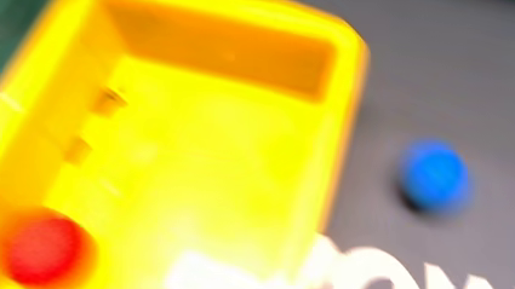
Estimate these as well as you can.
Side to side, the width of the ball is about 0.032 meters.
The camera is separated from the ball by 0.185 meters.
